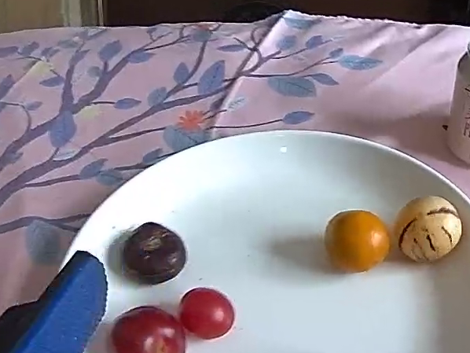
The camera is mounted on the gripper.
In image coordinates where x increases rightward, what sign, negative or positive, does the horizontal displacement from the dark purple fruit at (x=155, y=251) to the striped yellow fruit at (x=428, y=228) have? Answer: positive
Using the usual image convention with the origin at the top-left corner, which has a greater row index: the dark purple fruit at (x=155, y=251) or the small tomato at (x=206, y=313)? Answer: the small tomato
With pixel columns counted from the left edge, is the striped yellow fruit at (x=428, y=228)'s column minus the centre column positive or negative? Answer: positive
